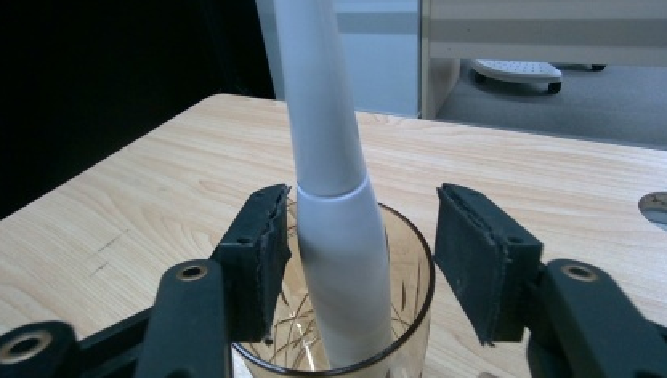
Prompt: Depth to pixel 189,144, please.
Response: 421 millimetres

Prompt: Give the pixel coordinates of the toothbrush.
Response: 329,172

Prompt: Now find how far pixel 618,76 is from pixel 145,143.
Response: 1930 millimetres

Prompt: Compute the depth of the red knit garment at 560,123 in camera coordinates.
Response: I don't see the red knit garment anywhere in the frame.

